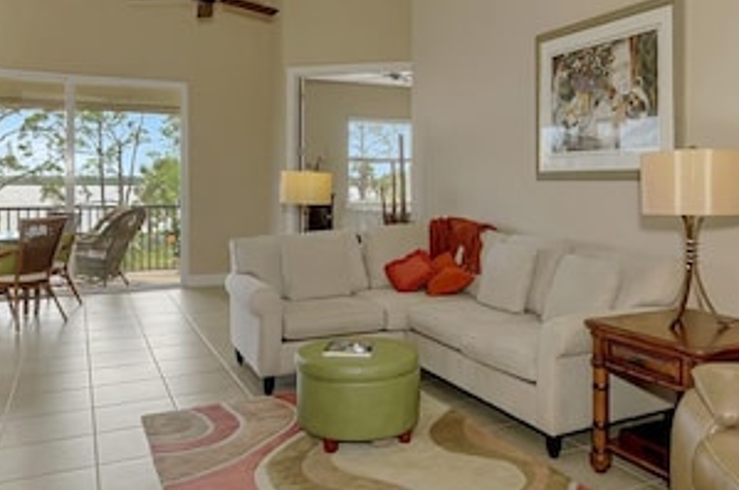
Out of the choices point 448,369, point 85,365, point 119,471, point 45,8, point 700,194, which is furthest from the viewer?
point 45,8

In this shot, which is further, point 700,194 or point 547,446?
point 547,446

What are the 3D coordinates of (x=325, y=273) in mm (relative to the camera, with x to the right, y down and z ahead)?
(-280, 173, 4637)

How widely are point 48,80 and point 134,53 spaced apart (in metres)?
0.91

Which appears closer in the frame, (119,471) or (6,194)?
(119,471)

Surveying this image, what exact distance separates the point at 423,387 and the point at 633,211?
161 cm

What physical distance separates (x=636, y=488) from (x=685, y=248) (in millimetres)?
1077

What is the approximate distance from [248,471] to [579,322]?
1581 millimetres

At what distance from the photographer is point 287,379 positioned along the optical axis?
4.42 m

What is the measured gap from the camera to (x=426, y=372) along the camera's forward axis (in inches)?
173

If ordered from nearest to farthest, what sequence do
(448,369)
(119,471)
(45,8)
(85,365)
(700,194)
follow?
(700,194) < (119,471) < (448,369) < (85,365) < (45,8)

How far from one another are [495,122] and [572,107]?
2.90ft

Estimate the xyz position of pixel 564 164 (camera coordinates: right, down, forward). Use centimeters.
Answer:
(123, -51, 417)

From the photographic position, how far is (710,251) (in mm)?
3230

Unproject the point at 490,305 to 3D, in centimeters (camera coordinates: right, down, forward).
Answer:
(75, 35, 416)

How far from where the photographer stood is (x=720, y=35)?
3.07m

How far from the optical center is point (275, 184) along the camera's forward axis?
819cm

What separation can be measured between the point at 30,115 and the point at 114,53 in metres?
1.08

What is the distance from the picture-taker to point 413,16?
6.04 metres

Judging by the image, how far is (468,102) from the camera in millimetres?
5236

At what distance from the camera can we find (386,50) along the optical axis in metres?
6.83

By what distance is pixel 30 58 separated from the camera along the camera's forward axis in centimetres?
719

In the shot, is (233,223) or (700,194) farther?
(233,223)
